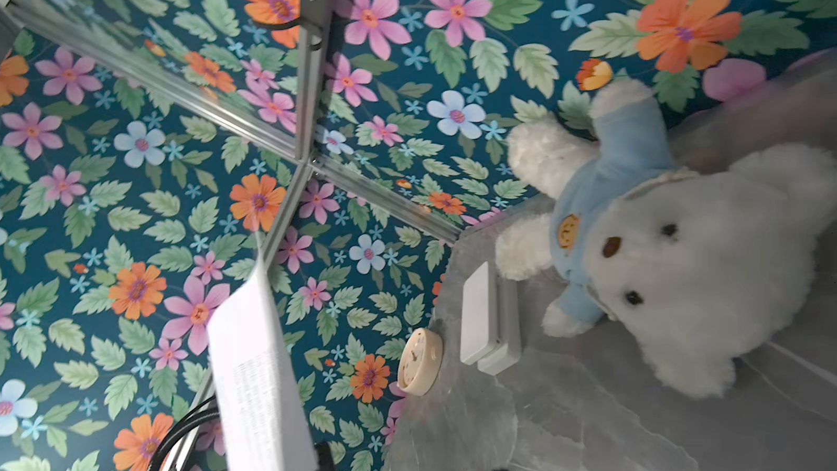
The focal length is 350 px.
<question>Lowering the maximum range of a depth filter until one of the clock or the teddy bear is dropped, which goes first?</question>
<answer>the clock</answer>
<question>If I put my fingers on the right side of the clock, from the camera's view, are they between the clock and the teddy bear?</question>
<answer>yes</answer>
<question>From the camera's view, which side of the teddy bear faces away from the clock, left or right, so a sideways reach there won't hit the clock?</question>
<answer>right</answer>
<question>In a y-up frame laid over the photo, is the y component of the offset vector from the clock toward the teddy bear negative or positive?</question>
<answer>positive</answer>
